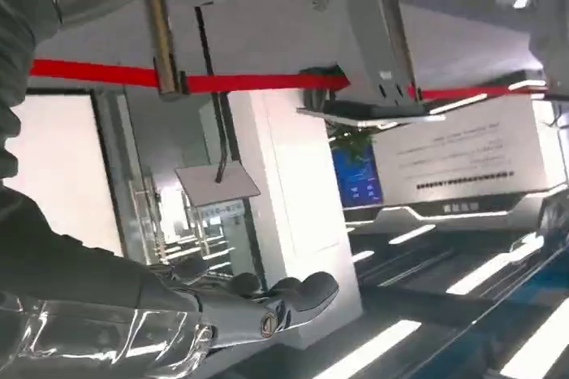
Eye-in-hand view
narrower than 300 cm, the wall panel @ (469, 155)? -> Yes.
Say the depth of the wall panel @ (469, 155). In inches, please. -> Looks like 264.5 in.
